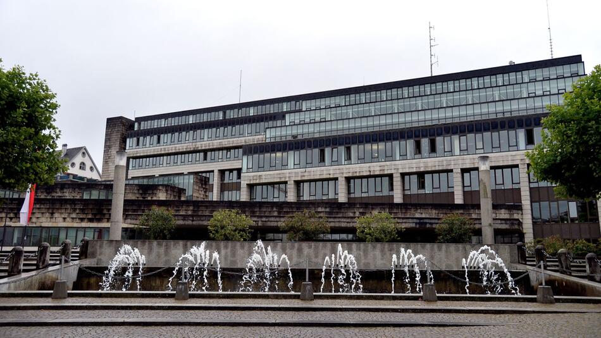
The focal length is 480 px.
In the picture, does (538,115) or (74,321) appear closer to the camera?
(74,321)

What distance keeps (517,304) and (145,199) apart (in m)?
36.2

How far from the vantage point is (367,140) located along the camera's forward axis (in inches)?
2363

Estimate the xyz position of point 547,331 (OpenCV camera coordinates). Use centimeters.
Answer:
(613, 404, 1180)

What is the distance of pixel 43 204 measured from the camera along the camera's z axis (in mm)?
43156

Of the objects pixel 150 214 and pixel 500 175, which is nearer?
pixel 150 214

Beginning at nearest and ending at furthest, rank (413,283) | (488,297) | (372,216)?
(488,297) → (413,283) → (372,216)

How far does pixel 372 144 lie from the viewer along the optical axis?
196ft

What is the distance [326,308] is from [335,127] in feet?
191

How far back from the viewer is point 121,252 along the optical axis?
2669 cm

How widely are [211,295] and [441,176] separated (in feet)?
146

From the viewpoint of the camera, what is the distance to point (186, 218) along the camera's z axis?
41969 millimetres

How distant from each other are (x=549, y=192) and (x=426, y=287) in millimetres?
40369

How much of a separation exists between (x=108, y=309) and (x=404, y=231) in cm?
3570

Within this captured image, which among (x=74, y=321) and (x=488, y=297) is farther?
(x=488, y=297)

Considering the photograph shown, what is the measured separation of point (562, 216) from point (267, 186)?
1421 inches

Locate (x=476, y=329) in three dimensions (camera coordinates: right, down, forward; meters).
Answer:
(4.55, 4.16, 12.34)

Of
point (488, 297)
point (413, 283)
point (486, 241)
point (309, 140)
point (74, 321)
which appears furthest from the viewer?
point (309, 140)

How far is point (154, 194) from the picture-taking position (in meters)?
50.3

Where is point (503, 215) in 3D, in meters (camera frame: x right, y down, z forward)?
(19.30, 4.43, 45.31)

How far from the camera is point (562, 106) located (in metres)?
26.3

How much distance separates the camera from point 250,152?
66.6m

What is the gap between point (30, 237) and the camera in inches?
1709
